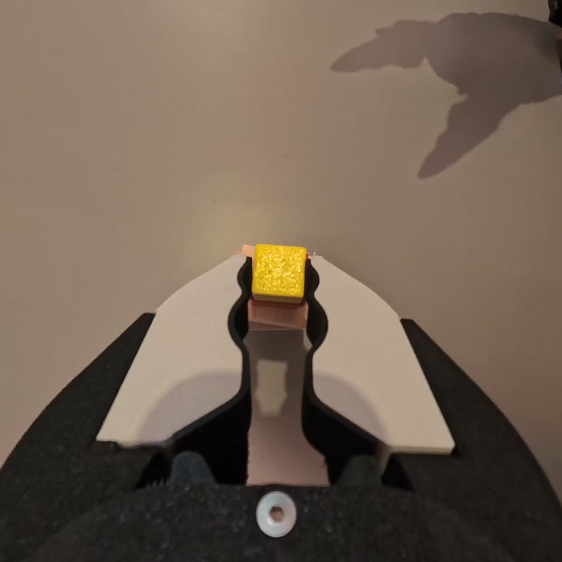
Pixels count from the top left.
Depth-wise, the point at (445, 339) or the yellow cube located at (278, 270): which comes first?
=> The yellow cube located at (278, 270).
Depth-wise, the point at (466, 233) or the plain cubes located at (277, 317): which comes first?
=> The plain cubes located at (277, 317).
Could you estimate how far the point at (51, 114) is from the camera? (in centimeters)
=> 27.1 centimeters.
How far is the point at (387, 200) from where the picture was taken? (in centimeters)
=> 28.7 centimeters.
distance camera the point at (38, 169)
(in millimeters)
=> 263 millimeters.
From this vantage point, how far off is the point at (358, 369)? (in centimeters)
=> 7.8 centimeters.
